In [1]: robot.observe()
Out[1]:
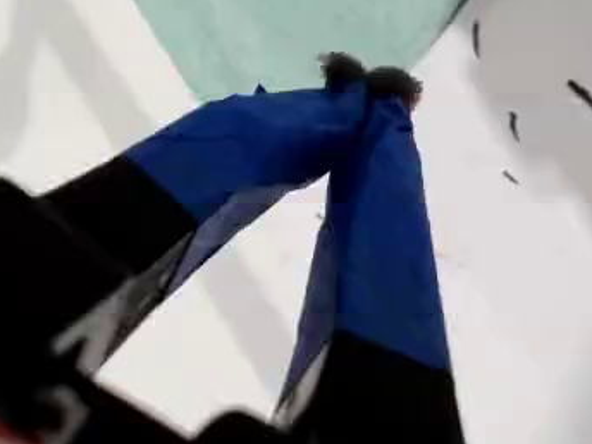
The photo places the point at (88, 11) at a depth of 36.9 centimeters.
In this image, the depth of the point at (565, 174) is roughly 24.8 centimeters.
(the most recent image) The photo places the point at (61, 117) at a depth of 40.1 centimeters.
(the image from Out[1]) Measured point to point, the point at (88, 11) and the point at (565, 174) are 22.4 centimeters apart.
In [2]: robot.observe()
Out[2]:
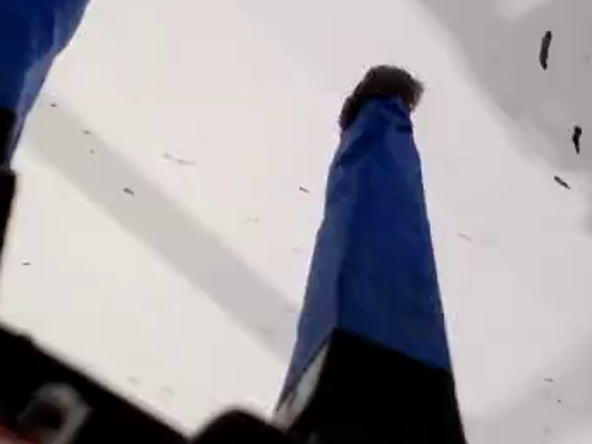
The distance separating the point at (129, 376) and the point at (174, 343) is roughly 4.8 centimeters.
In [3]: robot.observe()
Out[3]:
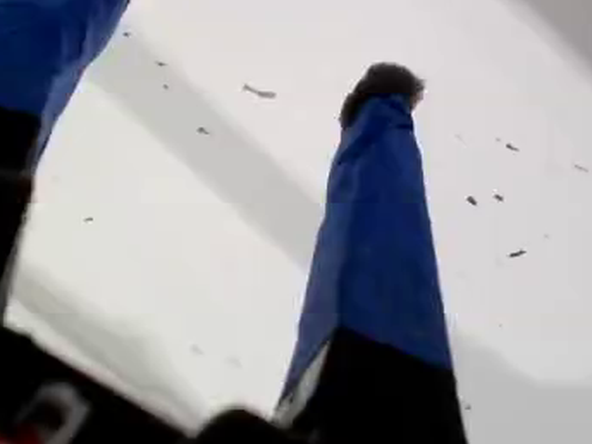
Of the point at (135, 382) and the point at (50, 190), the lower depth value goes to the point at (50, 190).
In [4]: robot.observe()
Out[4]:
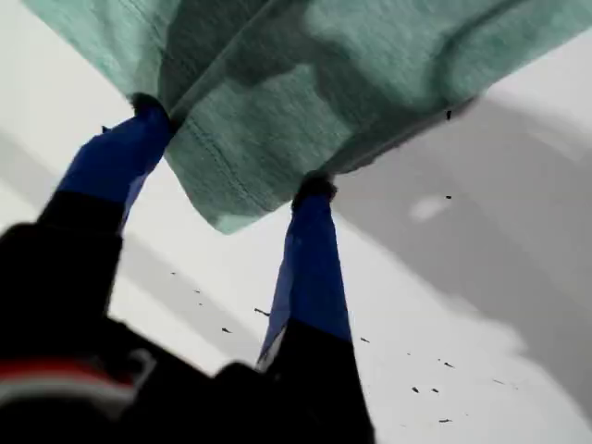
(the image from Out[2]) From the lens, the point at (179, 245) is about 31.5 centimeters away.
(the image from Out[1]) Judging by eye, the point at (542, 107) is 24.6 centimeters from the camera.
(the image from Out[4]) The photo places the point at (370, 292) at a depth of 18.3 centimeters.
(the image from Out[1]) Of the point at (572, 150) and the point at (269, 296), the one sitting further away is the point at (269, 296).
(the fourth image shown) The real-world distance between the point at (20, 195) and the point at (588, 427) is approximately 27.6 centimeters.
